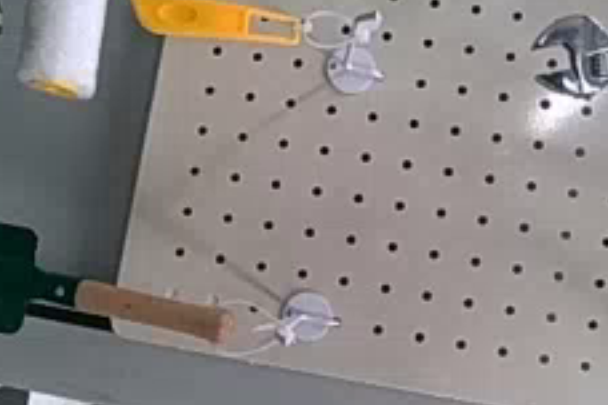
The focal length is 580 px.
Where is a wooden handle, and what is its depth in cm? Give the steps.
Location: (206, 321)
Endpoints: (79, 292), (232, 329)
Size in pixels = sqrt((232 - 79)**2 + (329 - 292)**2) = 157 px
Real size ~ 8.9 cm
Distance = focal length * real size / size in pixels = 580 * 8.9 / 157 = 32.9 cm
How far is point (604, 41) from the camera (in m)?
0.304
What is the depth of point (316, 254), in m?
0.400
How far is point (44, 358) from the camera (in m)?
0.443
